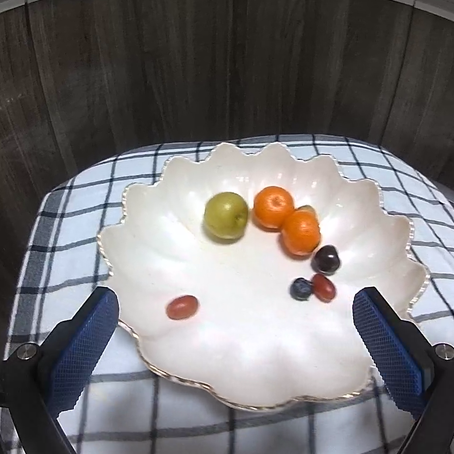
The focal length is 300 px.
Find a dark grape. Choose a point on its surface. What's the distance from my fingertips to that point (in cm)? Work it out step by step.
Where the fingertips would meet: pixel (233, 283), depth ≈ 13.1 cm
Dark grape: pixel (325, 260), depth ≈ 27.8 cm
Ahead = object depth - fingertip depth = 27.8 - 13.1 = 14.7 cm
Right of the fingertips ≈ 8.9 cm
Down from the fingertips ≈ 1.8 cm
Total distance = sqrt(ahead^2 + right^2 + down^2) = sqrt(14.7^2 + 8.9^2 + 1.8^2) = 17.3 cm
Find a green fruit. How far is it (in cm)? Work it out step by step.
Location: (225, 216)
Opposite edges: (221, 241), (231, 191)
Apparent size = sqrt((231 - 221)^2 + (241 - 191)^2) = 51 px
True size ≈ 5.3 cm
Depth = focal length * true size / apparent size = 300 * 5.3 / 51 = 31.2 cm
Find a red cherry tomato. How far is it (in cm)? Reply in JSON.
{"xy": [323, 287], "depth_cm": 26.0}
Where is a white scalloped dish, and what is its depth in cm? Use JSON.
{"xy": [161, 245], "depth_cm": 29.3}
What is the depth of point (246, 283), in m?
0.28
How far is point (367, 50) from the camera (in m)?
0.45
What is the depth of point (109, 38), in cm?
39.4
